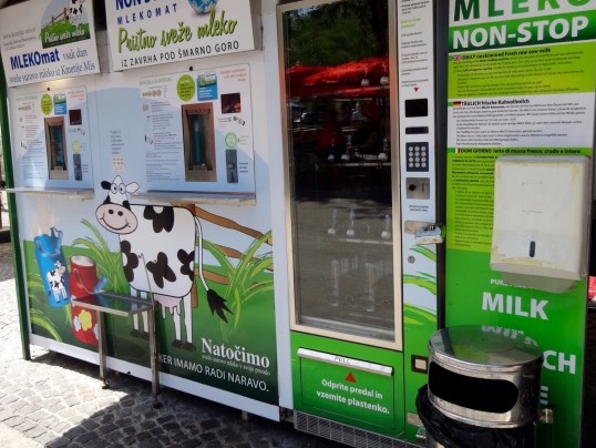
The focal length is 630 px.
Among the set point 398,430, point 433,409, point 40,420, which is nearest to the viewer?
point 433,409

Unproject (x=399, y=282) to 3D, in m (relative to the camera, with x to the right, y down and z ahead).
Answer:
(0.53, 0.30, 3.34)

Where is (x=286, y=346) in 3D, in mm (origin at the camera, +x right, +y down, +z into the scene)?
(-71, 729, 3775)

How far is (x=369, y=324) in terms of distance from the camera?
3.59m

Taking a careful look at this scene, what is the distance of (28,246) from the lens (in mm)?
5211

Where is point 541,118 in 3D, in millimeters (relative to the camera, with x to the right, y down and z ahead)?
(1090, -476, 2881)

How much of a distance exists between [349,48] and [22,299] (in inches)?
144

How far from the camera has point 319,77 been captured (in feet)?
11.3

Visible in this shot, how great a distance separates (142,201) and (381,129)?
71.3 inches

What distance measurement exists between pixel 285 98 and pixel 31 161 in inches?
102

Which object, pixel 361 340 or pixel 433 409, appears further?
pixel 361 340

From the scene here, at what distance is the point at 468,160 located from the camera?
309cm

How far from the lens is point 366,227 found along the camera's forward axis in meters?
3.57

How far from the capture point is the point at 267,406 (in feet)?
12.9

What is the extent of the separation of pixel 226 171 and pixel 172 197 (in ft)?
1.28

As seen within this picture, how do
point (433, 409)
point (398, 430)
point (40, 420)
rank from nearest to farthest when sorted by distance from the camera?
point (433, 409)
point (398, 430)
point (40, 420)

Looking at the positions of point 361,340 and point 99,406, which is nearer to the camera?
point 361,340

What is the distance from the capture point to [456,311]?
10.6 feet

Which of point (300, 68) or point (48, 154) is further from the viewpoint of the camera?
point (48, 154)

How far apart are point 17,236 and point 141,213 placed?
1600 millimetres

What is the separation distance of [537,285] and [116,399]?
3004mm

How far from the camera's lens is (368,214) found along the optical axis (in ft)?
11.5

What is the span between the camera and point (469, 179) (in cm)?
309
